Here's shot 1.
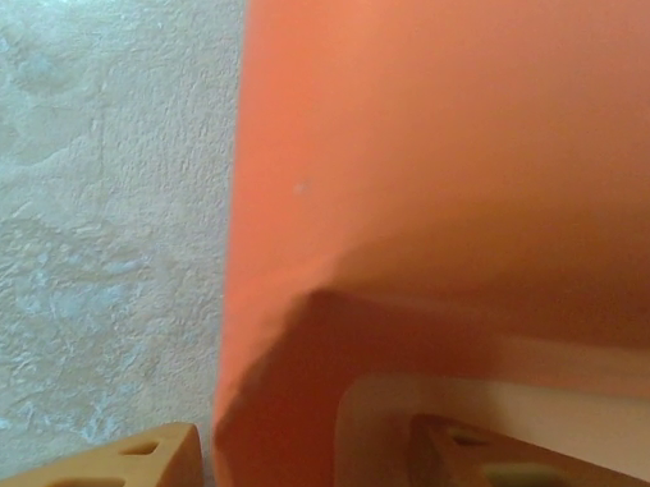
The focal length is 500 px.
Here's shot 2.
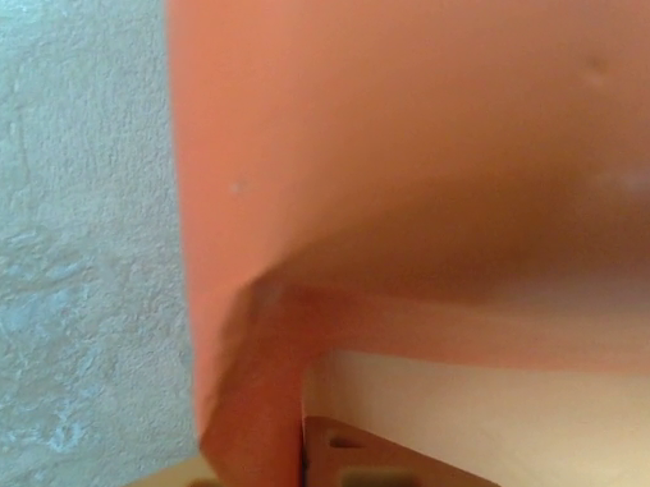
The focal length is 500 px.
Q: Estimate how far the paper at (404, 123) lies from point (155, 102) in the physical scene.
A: 53mm
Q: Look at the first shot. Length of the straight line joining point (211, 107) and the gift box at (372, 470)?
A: 81mm
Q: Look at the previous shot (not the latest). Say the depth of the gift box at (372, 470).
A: 96mm
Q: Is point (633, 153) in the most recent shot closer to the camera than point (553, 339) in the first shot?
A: No
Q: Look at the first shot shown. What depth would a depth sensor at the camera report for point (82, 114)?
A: 105mm
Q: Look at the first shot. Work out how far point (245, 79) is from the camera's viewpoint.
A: 106mm
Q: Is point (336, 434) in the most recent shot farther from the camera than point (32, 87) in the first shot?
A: No
